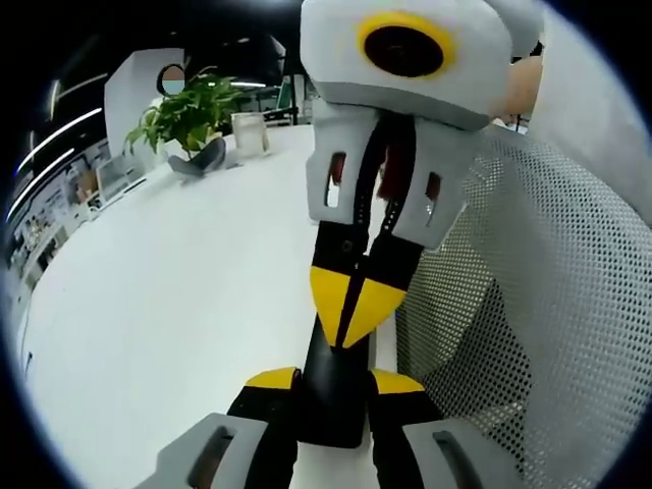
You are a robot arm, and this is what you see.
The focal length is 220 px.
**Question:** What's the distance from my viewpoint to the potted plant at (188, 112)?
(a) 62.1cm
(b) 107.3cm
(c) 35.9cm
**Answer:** (c)

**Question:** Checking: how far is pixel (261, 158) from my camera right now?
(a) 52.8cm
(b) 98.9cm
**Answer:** (a)

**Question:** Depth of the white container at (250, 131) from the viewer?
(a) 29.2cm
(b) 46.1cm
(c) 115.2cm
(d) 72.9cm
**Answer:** (b)

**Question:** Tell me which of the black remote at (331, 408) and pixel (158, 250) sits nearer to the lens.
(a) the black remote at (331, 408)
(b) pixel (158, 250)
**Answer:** (a)

